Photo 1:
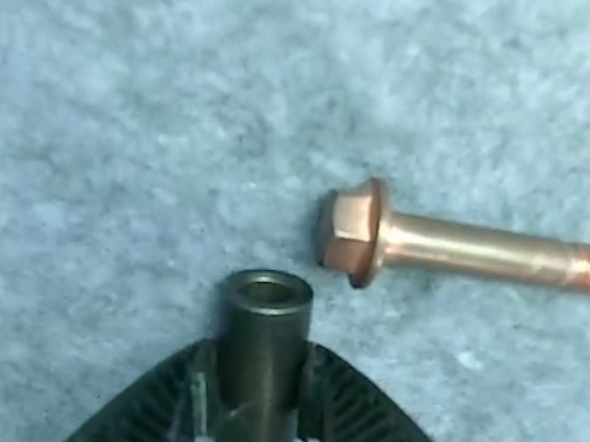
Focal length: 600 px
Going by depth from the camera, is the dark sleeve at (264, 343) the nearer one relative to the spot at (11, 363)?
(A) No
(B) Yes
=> (B)
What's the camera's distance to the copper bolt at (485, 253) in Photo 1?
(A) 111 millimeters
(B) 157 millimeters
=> (A)
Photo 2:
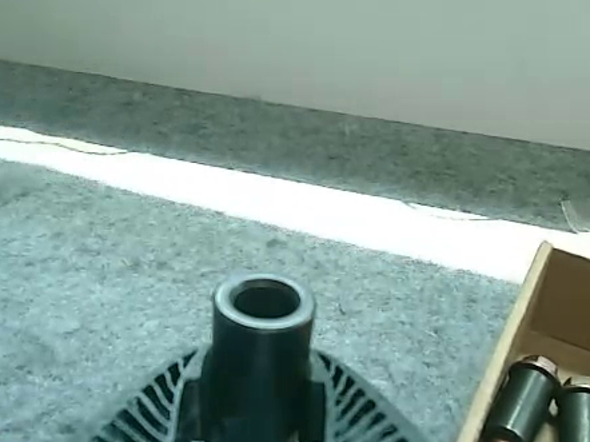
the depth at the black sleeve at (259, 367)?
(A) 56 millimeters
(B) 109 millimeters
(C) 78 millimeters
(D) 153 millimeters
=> (B)
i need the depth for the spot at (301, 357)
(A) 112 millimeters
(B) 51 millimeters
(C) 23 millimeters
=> (A)
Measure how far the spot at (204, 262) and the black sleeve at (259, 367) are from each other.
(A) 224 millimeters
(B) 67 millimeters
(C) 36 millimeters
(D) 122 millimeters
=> (A)
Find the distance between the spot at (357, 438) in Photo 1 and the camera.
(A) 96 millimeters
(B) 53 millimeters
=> (A)
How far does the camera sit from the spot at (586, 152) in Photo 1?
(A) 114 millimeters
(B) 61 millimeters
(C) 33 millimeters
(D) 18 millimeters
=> (A)
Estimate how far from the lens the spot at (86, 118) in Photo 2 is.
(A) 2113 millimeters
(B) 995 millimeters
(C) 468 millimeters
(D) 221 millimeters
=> (C)
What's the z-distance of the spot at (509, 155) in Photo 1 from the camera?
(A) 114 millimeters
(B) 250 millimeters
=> (A)
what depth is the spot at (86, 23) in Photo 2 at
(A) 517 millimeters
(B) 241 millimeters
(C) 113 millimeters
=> (A)
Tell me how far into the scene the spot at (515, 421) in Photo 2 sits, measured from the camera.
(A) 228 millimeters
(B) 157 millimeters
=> (A)
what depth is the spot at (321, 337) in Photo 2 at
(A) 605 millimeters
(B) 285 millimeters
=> (B)
